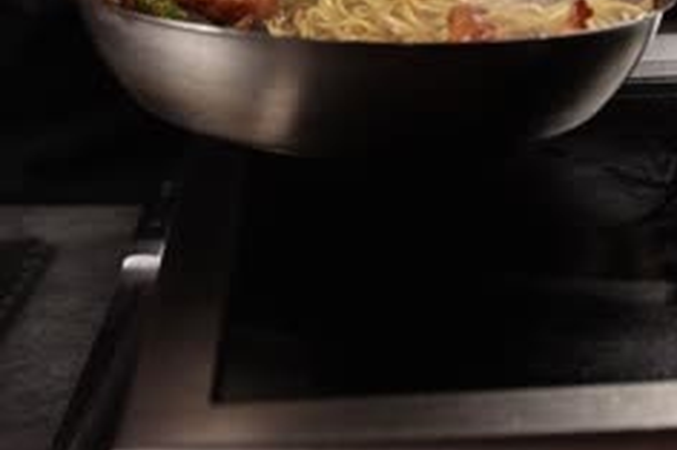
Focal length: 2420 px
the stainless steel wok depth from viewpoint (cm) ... 96.2
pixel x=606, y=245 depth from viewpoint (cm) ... 99.6
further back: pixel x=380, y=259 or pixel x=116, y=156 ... pixel x=116, y=156
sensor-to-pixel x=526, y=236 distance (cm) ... 100.5
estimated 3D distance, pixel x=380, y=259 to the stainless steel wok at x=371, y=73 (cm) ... 8.1
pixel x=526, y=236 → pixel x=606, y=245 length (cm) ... 3.4
